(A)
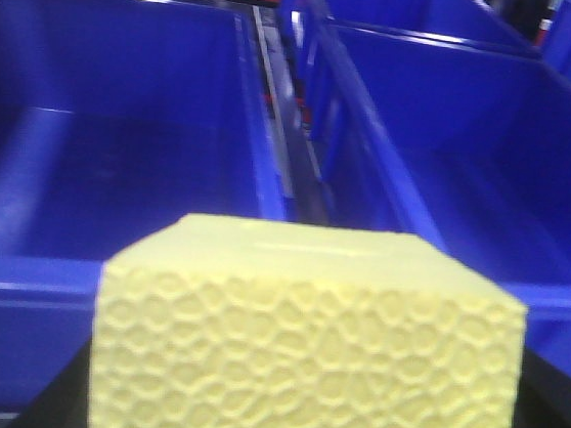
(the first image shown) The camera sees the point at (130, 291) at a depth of 7 cm.
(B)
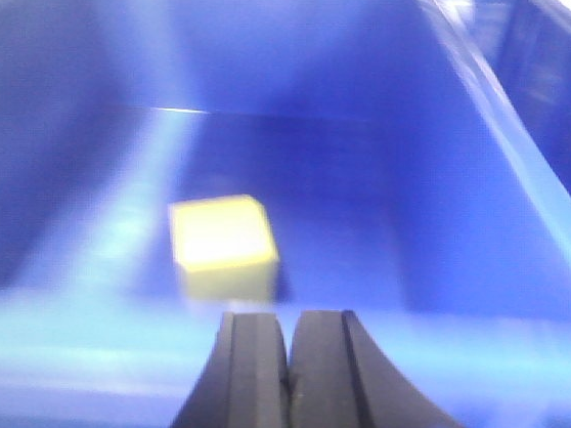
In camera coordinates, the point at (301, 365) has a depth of 9 cm.
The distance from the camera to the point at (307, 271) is 40 cm.
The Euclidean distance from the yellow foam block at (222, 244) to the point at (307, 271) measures 10 cm.
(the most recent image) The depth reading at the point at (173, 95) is 56 cm.
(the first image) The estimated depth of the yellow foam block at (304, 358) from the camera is 7 cm.
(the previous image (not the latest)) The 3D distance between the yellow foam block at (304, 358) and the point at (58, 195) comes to 54 cm.
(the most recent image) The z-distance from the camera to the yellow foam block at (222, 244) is 33 cm.
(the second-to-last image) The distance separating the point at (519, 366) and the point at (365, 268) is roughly 3 cm.
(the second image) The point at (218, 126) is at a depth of 55 cm.
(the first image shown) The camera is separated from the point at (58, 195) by 55 cm.
